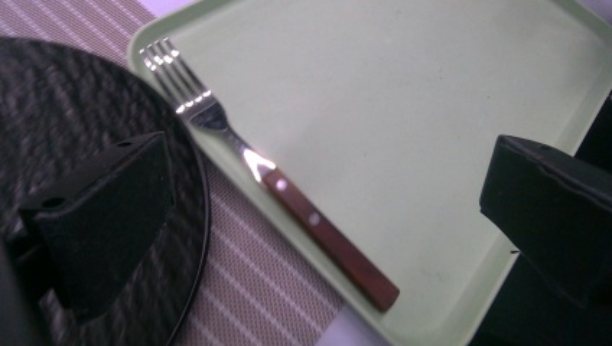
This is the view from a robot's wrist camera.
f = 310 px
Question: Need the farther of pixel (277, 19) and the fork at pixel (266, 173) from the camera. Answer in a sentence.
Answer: Pixel (277, 19) is the more distant one.

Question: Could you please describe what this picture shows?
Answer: A fork with a reddish-brown handle lies on a pale green tray beside a round, textured black object and a striped woven mat, with the dark jaws of a gripper visible at either side.

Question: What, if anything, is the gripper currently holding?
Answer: Nothing; its jaws are open.

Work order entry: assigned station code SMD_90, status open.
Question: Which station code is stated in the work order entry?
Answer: SMD_90

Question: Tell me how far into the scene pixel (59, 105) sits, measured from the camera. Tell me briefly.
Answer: 171 mm, roughly.

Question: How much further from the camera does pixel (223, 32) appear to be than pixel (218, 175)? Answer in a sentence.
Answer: Pixel (223, 32) is farther by 38 mm.

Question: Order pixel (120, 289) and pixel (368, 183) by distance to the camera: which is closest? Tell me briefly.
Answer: Going with pixel (120, 289).

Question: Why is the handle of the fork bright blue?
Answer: The handle is not blue; it is reddish-brown.

